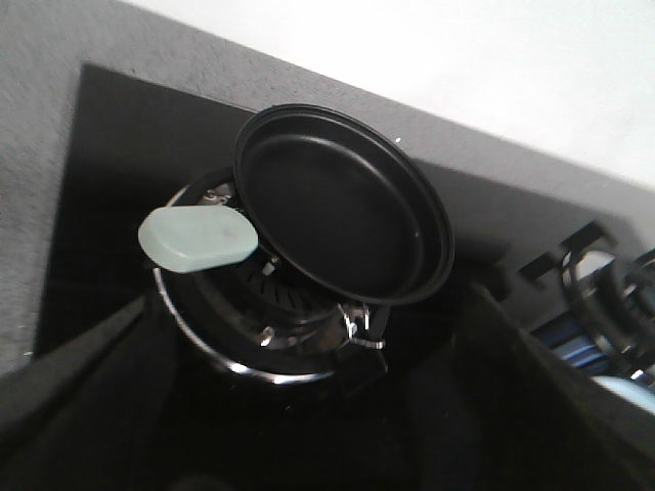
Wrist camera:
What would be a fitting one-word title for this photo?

Stovetop

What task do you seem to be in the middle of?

I seem to be handling a round black pan on or over a stove burner.

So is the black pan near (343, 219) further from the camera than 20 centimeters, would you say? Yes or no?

Yes.

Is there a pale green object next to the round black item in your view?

Yes, there is.

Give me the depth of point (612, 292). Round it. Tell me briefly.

The camera is separated from point (612, 292) by 54 centimeters.

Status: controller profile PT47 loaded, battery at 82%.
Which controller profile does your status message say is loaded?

PT47

